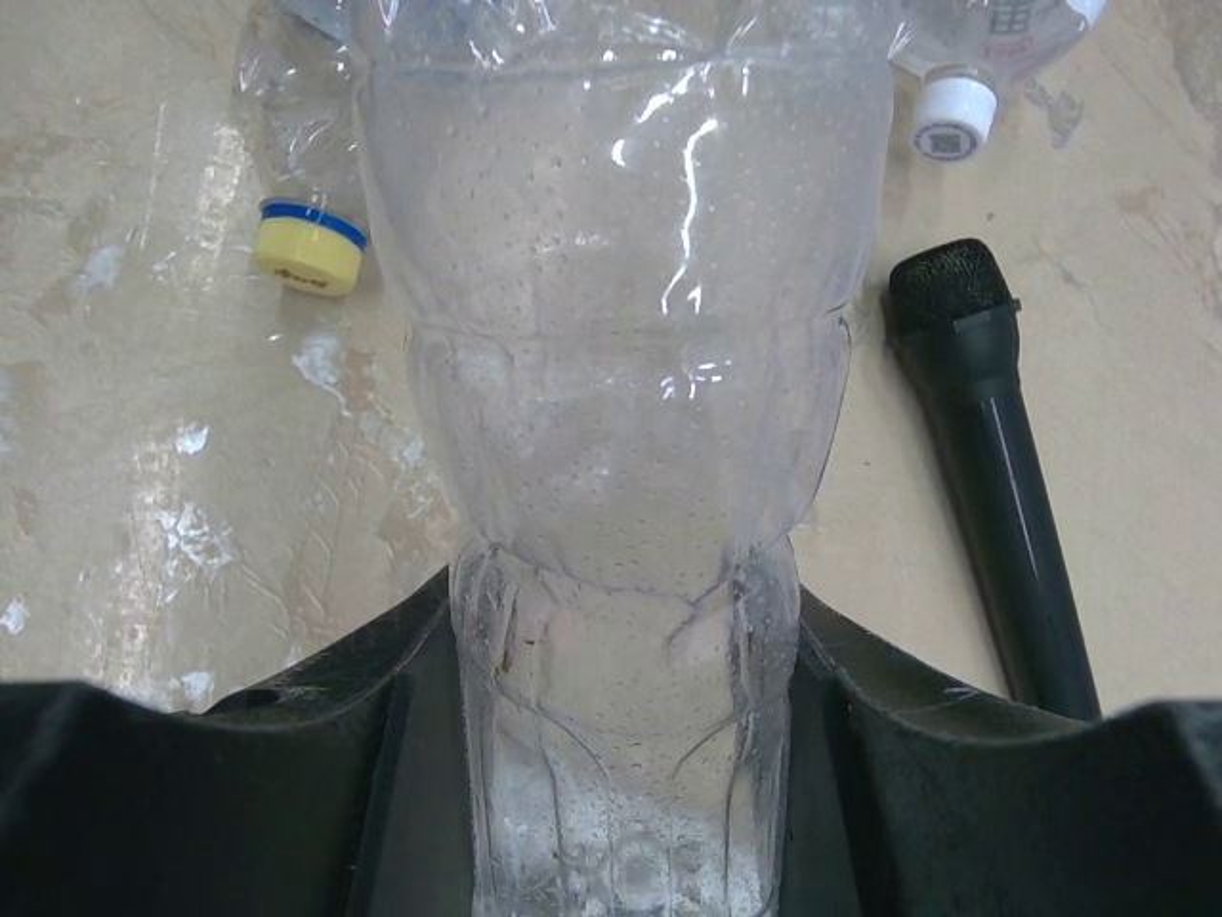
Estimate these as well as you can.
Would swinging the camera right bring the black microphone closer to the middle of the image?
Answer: yes
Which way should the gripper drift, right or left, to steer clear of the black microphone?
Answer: left
